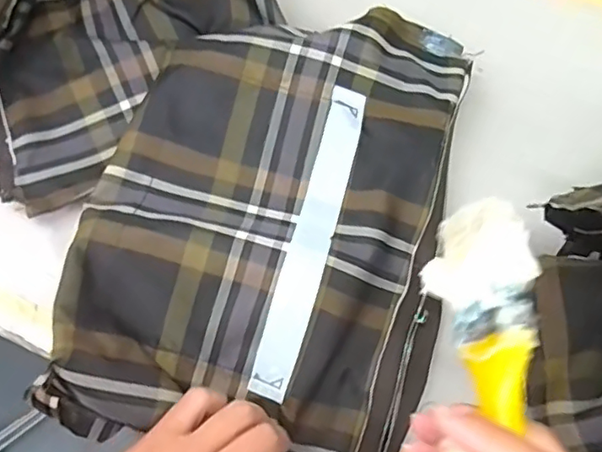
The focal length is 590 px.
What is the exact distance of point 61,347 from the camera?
31.1 centimetres

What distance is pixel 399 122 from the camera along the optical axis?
0.40 m

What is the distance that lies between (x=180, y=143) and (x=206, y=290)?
0.10 meters

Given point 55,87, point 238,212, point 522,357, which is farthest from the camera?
point 55,87

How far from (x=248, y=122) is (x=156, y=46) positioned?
9.5cm

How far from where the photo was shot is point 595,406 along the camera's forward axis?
11.95 inches

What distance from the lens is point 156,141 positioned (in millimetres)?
387

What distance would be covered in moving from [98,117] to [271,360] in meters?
0.21

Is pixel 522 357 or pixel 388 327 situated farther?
pixel 388 327

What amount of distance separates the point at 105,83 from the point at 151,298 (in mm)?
162

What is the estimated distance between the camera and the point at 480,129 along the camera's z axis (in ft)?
1.43

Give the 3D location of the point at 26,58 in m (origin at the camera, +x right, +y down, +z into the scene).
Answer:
(-0.196, -0.119, 0.420)

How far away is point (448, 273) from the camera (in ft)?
0.88

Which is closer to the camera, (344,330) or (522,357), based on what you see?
(522,357)

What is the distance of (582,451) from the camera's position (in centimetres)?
30.3

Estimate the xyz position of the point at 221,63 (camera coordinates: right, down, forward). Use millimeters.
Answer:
(-53, -109, 394)

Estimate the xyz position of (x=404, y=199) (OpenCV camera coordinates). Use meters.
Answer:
(0.067, -0.017, 0.380)

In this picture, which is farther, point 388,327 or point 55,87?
point 55,87

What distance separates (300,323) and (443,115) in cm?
17.0

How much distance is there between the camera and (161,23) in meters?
0.42

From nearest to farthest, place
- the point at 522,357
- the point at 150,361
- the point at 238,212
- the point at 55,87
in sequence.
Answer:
the point at 522,357
the point at 150,361
the point at 238,212
the point at 55,87

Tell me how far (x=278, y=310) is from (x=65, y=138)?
199mm

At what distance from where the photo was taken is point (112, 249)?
354 mm
